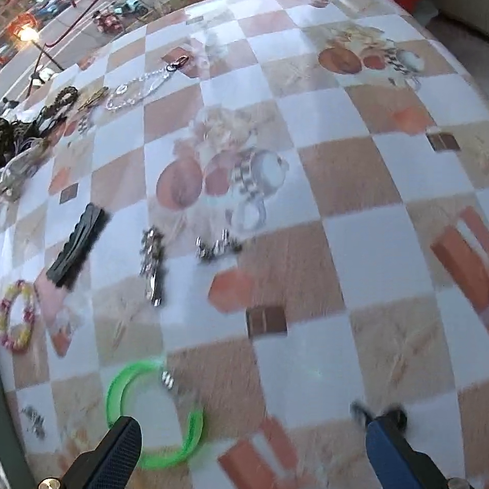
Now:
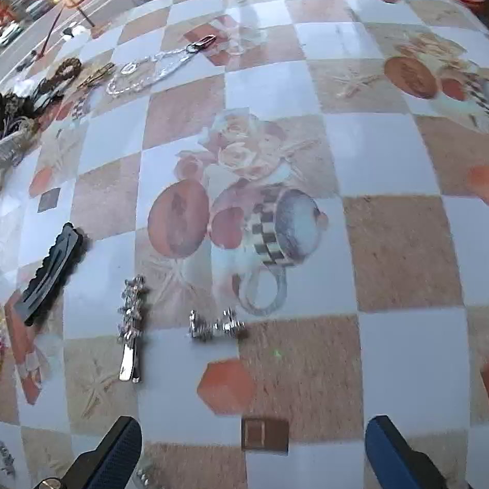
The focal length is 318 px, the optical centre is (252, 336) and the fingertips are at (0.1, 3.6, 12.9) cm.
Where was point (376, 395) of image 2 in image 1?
[348, 273]
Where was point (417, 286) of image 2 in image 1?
[363, 195]
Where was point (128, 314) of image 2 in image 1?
[147, 253]
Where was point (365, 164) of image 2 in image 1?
[311, 125]
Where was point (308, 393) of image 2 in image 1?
[294, 280]
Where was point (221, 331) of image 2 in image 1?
[221, 249]
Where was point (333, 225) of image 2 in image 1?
[293, 167]
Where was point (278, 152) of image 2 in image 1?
[247, 128]
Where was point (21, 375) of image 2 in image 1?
[51, 334]
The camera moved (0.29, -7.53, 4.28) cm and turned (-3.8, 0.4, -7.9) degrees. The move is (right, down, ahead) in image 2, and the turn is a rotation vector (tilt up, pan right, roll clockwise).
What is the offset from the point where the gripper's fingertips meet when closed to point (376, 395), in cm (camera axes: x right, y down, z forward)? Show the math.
Same point in image 1: (348, 273)
Lens distortion: small
Without the rotation = (348, 273) rotated by (3.8, -0.4, 7.9) degrees = (356, 265)
Disparity in y = 265 - 395 = -130 px
Pixels from centre = 265 - 336 = -71 px
Depth = (focal length * move down - pixels from centre * move ahead) / disparity = (318 * (-7.53) - (-71) * 4.28) / (-130) = (-2394.54 - (-303.88)) / (-130) = -2090.66 / (-130) = 16.1 cm
Right of the camera: about 6.7 cm
Down from the camera: about 3.2 cm
Offset = (right, down, depth) - fingertips = (6.7, 3.2, 16.1) - (0.1, 3.6, 12.9) = (6.6, -0.4, 3.2) cm
Between the fingers? no
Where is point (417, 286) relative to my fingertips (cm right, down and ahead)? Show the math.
Same point in image 1: (363, 195)
Lens distortion: too large to triangulate
Depth: about 15.1 cm
Right of the camera: about 8.7 cm
Down from the camera: about -2.6 cm
Offset = (right, down, depth) - fingertips = (8.7, -2.6, 15.1) - (0.1, 3.6, 12.9) = (8.6, -6.2, 2.2) cm
Between the fingers? no
